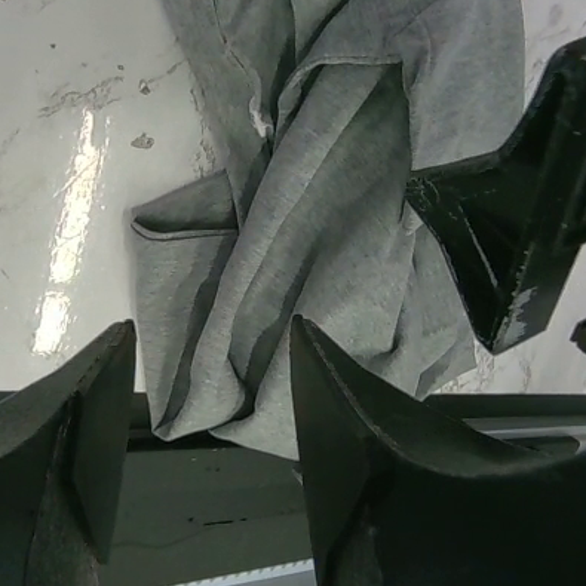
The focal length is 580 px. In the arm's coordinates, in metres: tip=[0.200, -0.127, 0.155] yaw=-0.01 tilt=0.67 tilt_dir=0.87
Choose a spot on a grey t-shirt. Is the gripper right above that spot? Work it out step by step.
Grey t-shirt: pixel (350, 36)
Where the gripper would land: (69, 196)
Error right in the image: about 0.122 m
Error up in the image: about 0.069 m
Image right, in the arm's axes = (cos(yaw), sin(yaw)) = (cos(-0.01), sin(-0.01)) = (1.000, -0.010)
Image up, in the arm's axes = (-sin(yaw), cos(yaw)) = (0.010, 1.000)
Move = error right * image right + error up * image up = 0.122 * (1.000, -0.010) + 0.069 * (0.010, 1.000) = (0.123, 0.068) m
Goal = tip + move = (0.200, -0.127) + (0.123, 0.068) = (0.323, -0.059) m
Length of the move = sqrt(0.123^2 + 0.068^2) = 0.141 m
Lined up (within 0.02 m)? 0.141 >= 0.02, so no
